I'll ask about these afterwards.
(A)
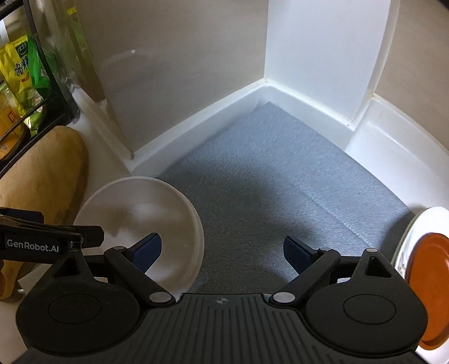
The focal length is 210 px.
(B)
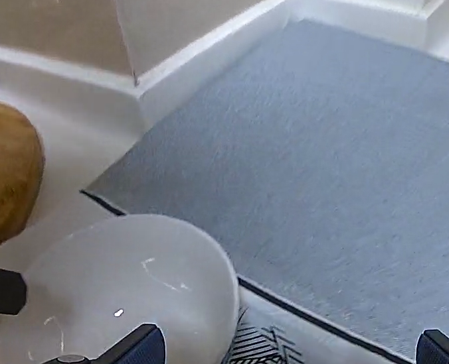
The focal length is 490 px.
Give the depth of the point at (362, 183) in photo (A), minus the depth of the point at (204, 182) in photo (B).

-13.0 cm

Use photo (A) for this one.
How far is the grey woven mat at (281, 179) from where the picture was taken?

approximately 23.1 cm

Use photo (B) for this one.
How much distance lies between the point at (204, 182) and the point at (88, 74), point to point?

approximately 15.4 cm

